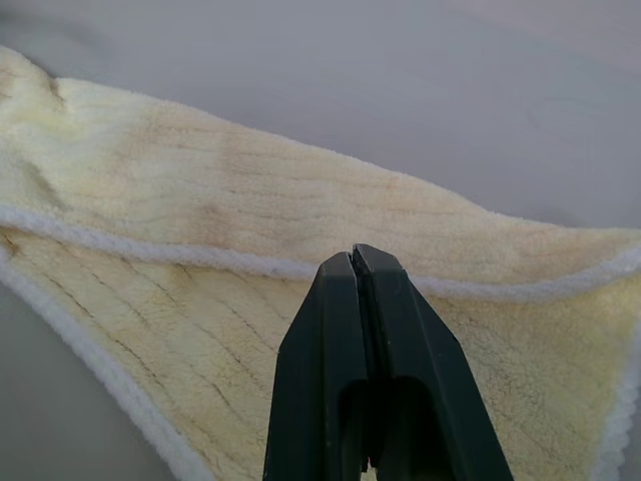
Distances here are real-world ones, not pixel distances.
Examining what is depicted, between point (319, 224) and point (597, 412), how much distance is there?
115 mm

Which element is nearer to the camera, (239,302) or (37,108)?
(239,302)

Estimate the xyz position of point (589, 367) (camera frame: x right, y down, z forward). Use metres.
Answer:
(0.092, 0.043, 0.131)

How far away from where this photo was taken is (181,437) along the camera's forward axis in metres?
0.122

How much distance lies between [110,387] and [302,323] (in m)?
0.099

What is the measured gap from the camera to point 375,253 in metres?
0.090

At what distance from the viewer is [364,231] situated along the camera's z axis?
16.6 centimetres

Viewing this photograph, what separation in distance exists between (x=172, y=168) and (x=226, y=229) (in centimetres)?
4.5

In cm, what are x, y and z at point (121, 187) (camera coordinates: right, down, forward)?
(-8.6, -2.3, 17.4)

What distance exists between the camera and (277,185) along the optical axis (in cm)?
18.1

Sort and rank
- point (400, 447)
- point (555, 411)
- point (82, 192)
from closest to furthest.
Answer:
point (400, 447), point (555, 411), point (82, 192)

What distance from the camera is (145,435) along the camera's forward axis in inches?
4.85

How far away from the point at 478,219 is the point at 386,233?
0.042 metres

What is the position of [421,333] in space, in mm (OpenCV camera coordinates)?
(17, 15, 64)

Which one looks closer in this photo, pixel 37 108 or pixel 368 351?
pixel 368 351

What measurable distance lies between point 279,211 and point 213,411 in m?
0.083

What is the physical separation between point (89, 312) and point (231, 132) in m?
0.105

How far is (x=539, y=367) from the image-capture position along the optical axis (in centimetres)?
13.1

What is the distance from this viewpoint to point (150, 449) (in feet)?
0.395

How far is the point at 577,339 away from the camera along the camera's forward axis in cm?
13.7

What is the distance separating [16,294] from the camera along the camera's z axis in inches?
6.02

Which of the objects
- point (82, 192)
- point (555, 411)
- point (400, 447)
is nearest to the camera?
point (400, 447)

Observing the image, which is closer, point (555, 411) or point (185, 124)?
point (555, 411)
